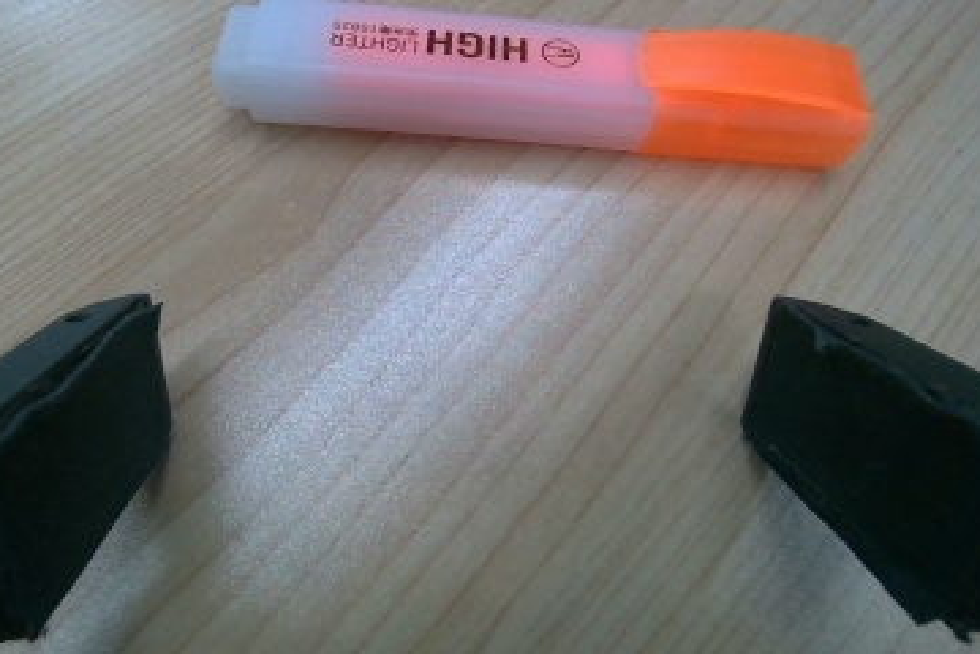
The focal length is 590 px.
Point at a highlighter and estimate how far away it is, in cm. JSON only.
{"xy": [543, 85], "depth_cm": 10.5}
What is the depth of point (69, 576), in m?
0.064
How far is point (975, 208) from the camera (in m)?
0.112
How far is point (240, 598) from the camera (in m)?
0.084
